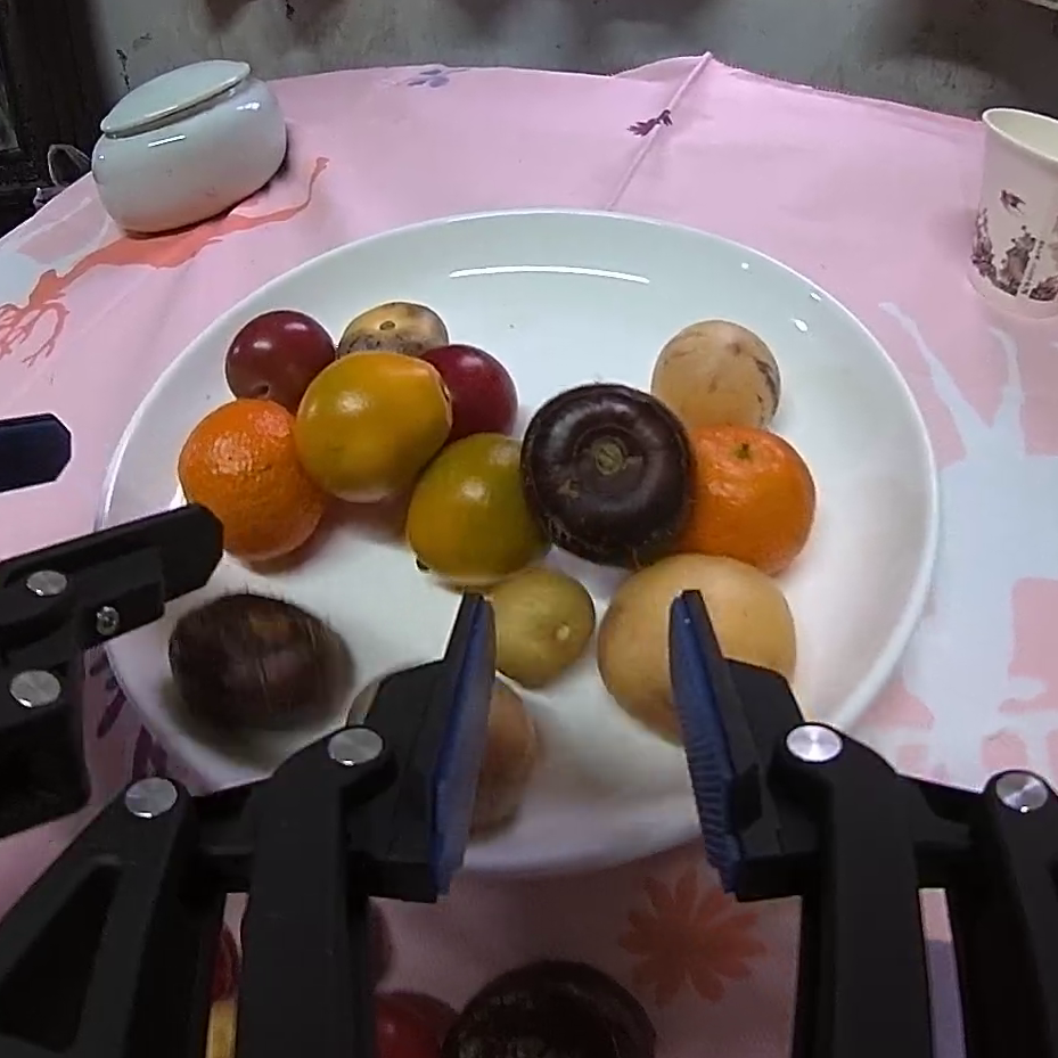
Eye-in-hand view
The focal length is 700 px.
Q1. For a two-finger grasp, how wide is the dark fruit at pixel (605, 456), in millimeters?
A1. 38 millimeters

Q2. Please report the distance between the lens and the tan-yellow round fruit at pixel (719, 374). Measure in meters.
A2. 0.203 meters

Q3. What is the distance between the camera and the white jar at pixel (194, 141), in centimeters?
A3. 34.1 centimeters

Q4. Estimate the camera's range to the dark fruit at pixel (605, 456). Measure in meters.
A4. 0.156 meters

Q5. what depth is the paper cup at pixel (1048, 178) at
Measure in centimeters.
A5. 22.7 centimeters

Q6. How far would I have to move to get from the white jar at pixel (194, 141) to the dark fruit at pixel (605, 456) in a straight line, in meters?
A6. 0.349 meters

